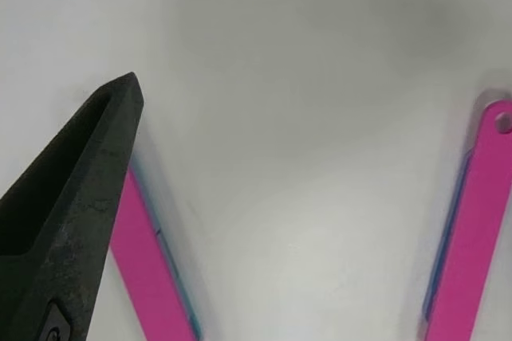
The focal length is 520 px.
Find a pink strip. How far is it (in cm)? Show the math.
Location: (494, 156)
Edge pixels: (449, 233), (494, 245)
Size in the image = sqrt((494 - 449)^2 + (245 - 233)^2) = 47 px
Physical size: about 2.0 cm
Distance = focal length * physical size / size in the image = 520 * 2.0 / 47 = 22.1 cm
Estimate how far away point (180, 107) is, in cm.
22.2
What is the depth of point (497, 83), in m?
0.23
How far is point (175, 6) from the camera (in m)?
0.22
